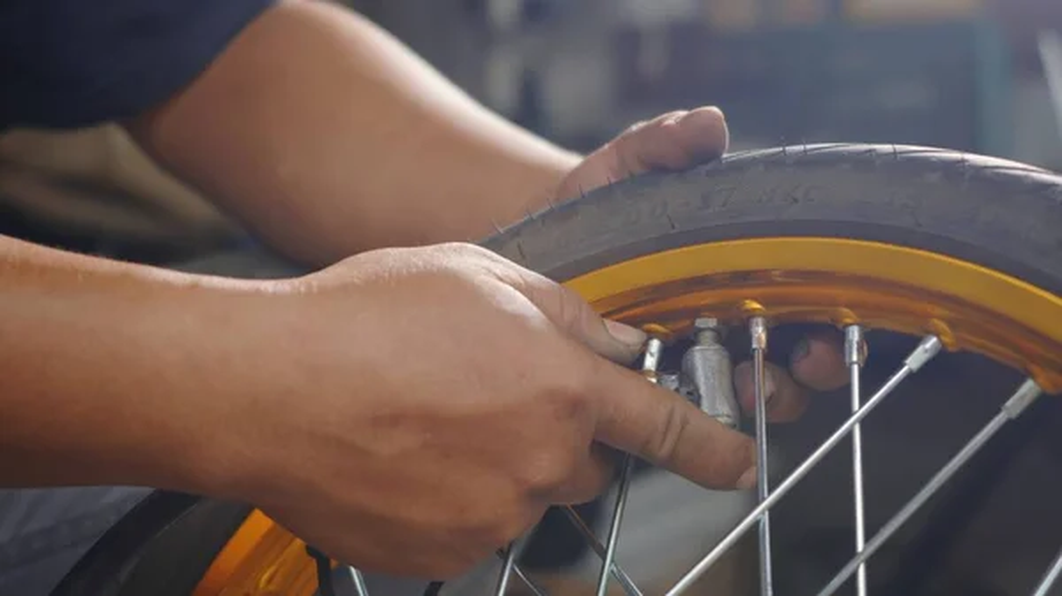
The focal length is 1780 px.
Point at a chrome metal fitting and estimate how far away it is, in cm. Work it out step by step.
Location: (712, 374)
Endpoints: (698, 319), (726, 425)
Size in the image = √((726 - 698)² + (425 - 319)²) = 110 px
Actual size ≈ 3.3 cm
Distance from the camera = focal length × actual size / size in the image = 1780 × 3.3 / 110 = 53.4 cm
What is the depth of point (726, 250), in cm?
52.6
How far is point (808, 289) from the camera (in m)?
0.530
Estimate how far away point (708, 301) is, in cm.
54.1
